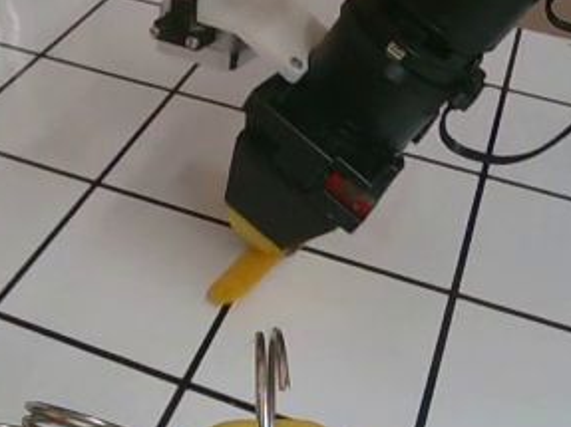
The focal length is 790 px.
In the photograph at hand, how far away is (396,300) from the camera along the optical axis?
38.9cm

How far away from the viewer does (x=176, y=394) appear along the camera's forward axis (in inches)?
13.35

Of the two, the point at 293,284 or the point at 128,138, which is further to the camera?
the point at 128,138

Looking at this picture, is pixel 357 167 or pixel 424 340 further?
pixel 424 340

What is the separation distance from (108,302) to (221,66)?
0.124 meters

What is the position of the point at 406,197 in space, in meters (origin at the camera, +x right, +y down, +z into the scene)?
(0.068, -0.009, 0.446)

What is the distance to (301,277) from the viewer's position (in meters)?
0.395

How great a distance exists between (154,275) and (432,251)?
145 millimetres

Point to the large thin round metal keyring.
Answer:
(271, 380)

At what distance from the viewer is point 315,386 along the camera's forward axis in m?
0.349

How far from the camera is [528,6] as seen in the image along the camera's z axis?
0.282 meters

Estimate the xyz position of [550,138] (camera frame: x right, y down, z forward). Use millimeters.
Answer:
(167, -48, 500)

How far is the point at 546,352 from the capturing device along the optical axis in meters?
0.373

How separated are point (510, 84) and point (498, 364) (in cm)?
24.4

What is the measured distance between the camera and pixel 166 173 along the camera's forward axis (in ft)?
1.458

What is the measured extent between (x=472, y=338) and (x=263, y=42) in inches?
6.66

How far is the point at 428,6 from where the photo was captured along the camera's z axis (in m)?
0.284

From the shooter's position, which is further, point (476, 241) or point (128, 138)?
point (128, 138)
